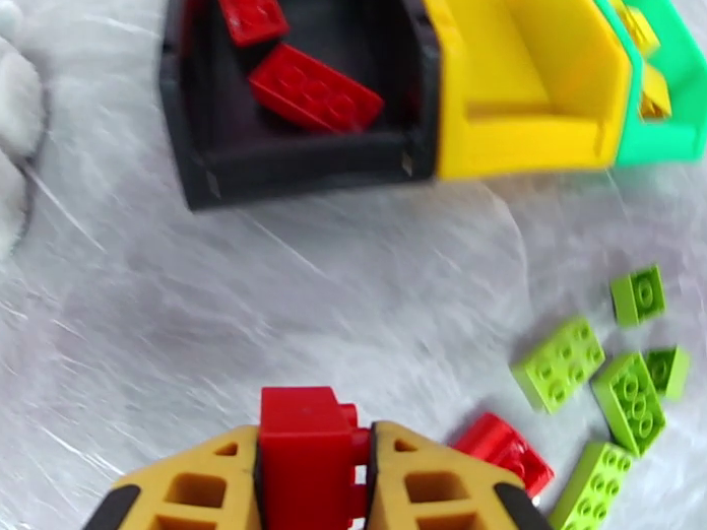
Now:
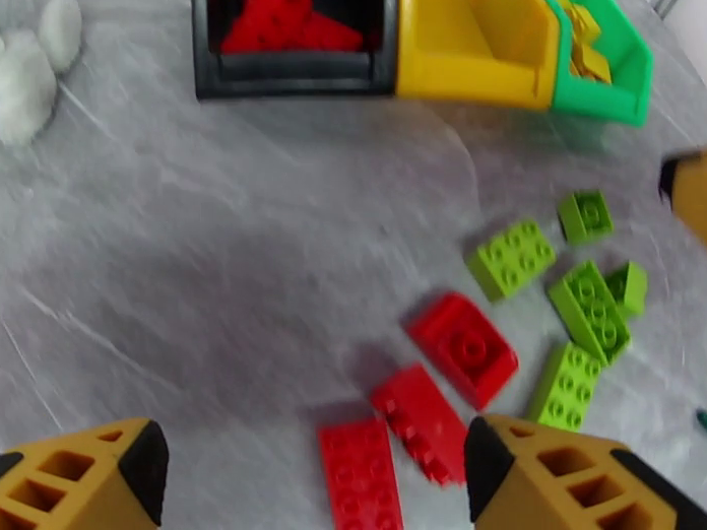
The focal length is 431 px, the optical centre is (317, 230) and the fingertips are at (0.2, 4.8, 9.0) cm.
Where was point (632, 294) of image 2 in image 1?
[674, 382]
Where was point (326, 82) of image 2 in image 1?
[349, 176]
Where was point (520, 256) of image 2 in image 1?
[569, 368]
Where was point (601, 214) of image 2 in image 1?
[655, 293]
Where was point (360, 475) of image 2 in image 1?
out of view
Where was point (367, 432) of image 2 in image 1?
out of view
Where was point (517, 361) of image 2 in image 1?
[553, 474]
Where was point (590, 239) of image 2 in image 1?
[641, 323]
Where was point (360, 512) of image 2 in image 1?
out of view
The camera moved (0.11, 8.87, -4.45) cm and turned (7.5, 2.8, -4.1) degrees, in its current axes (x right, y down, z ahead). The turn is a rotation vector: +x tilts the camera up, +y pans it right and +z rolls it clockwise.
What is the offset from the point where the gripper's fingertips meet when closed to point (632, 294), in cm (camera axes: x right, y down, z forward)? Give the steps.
In image 1: (674, 382)
Lens distortion: too large to triangulate
Depth by eye: about 20.9 cm
Right of the camera: about 19.8 cm
Down from the camera: about 4.0 cm
From the fingertips = (right, down, depth) - fingertips = (19.8, 4.0, 20.9) - (0.2, 4.8, 9.0) = (19.6, -0.8, 11.9) cm
Is that point where the fingertips would close? no
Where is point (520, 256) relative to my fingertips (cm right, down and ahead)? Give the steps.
In image 1: (569, 368)
Lens distortion: too large to triangulate
Depth by eye: about 22.4 cm
Right of the camera: about 11.6 cm
Down from the camera: about 1.5 cm
From the fingertips = (right, down, depth) - fingertips = (11.6, 1.5, 22.4) - (0.2, 4.8, 9.0) = (11.4, -3.3, 13.4) cm
Is that point where the fingertips would close? no
